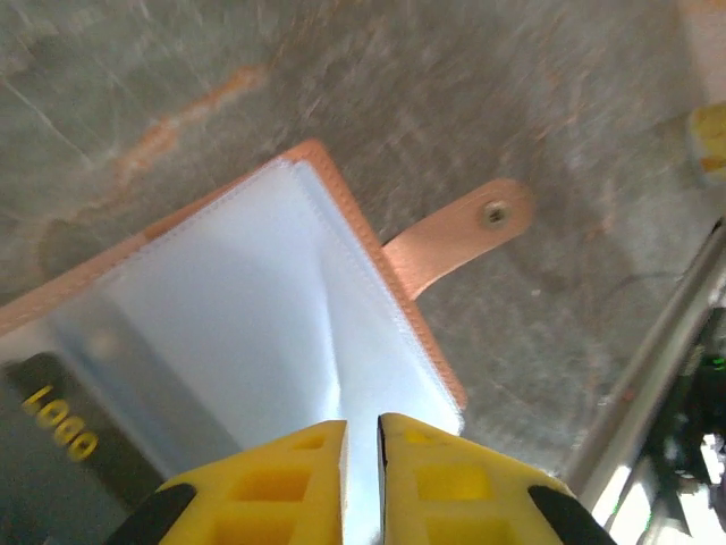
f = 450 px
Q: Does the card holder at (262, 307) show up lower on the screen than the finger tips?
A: no
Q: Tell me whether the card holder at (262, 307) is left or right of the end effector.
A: left
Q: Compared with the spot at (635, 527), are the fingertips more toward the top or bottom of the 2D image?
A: top
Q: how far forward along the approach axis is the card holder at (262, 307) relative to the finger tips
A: 2.9 centimetres
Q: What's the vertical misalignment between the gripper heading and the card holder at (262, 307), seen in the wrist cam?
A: 1.5 centimetres up
